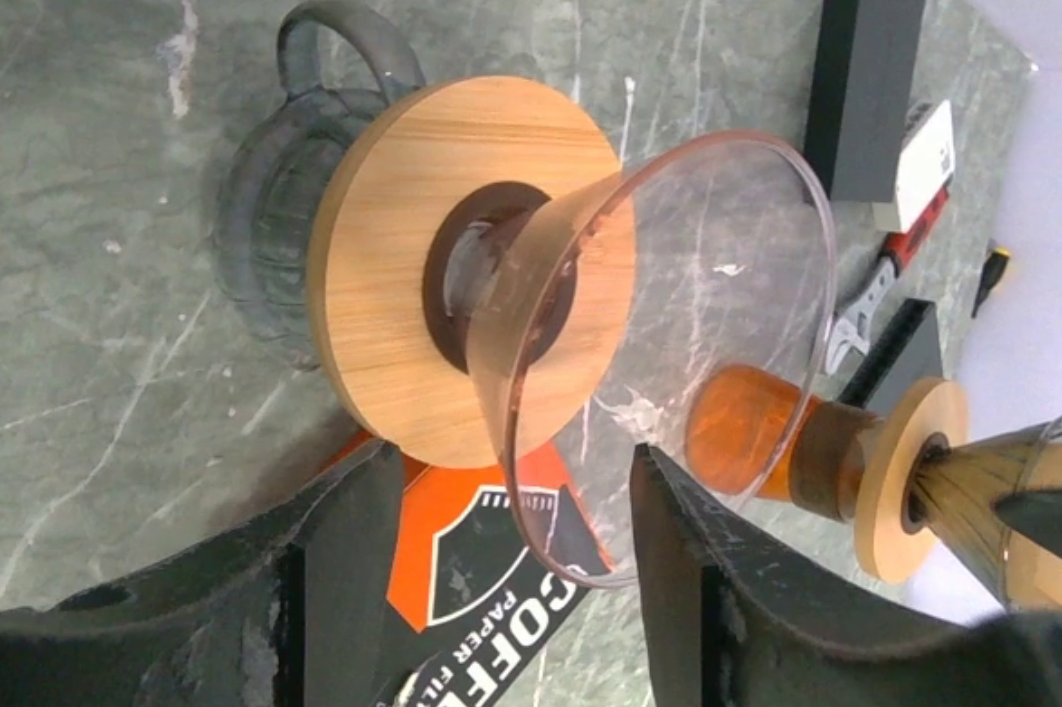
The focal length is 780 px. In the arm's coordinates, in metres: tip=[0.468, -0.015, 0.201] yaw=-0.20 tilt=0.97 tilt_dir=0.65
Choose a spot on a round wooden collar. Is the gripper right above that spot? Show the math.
Round wooden collar: at (929, 414)
Spot straight below the gripper: (500, 451)
Gap right in the picture: about 0.338 m
Gap up in the picture: about -0.066 m, after correcting for the viewing angle (in raw pixels, the point is above the landing spot)
Picture right, in the arm's axes = (cos(yaw), sin(yaw)) = (cos(-0.20), sin(-0.20)) = (0.980, -0.199)
Picture up, in the arm's axes = (-sin(yaw), cos(yaw)) = (0.199, 0.980)
Move = gap right * picture right + gap up * picture up = 0.338 * (0.980, -0.199) + (-0.066) * (0.199, 0.980) = (0.318, -0.132) m
Target = tip + move = (0.468, -0.015) + (0.318, -0.132) = (0.786, -0.147) m
Distance to move = sqrt(0.318^2 + (-0.132)^2) = 0.344 m
Lined up (within 0.02 m)? 0.344 >= 0.02, so no
